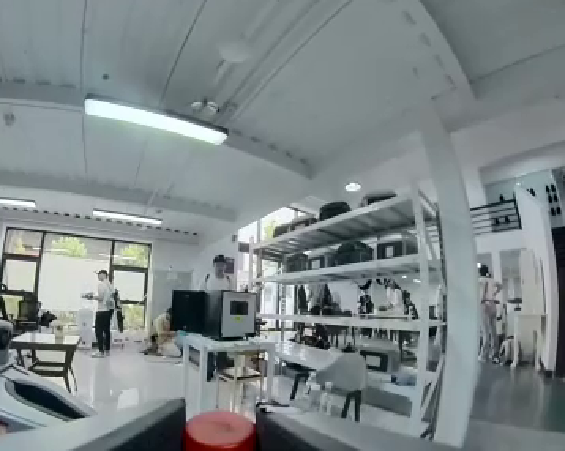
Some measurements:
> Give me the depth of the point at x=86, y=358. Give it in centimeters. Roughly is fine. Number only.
270
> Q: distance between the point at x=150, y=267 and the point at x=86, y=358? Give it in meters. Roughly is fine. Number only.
2.53
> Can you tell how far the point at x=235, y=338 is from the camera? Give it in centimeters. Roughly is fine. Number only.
214
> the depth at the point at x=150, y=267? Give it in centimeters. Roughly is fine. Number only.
486
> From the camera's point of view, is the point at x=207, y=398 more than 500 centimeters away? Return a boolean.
false
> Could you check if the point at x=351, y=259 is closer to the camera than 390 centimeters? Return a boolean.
true
